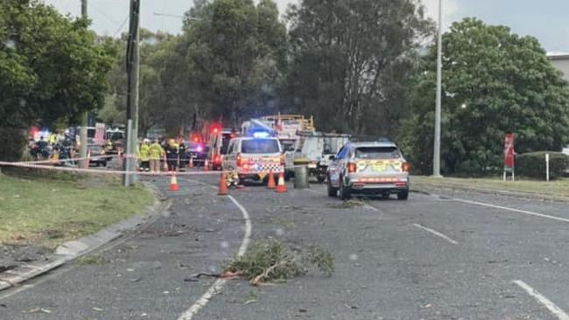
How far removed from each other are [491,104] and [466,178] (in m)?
5.75

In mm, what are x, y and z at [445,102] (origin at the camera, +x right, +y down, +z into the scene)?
(9204, -3285, 45531)

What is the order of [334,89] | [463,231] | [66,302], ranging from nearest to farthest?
[66,302] → [463,231] → [334,89]

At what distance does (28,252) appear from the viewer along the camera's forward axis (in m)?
12.1

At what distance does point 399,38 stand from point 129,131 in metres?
31.8

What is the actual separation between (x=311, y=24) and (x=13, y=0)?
32641 mm

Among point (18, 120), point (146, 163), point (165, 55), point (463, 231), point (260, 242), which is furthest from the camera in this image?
point (165, 55)

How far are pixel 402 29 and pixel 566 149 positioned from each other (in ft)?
45.7

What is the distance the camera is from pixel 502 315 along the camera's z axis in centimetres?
767

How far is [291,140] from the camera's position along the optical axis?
39.7 metres

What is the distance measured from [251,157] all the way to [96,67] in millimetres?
6413

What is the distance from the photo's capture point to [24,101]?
26.8 meters

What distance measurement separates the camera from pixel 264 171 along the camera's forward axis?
96.5 feet

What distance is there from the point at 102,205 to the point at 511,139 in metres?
22.5

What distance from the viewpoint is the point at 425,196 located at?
24.8 meters

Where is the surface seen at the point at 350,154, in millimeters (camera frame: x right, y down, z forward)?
(1918, -165, 23062)

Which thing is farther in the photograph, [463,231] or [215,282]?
[463,231]

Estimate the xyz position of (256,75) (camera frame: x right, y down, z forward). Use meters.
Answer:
(-2.08, -6.17, 58.00)

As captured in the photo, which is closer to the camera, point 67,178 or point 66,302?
point 66,302

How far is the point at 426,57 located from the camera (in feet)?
163

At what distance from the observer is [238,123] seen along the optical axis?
58656 mm

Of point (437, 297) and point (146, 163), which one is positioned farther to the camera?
point (146, 163)

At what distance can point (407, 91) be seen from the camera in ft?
179
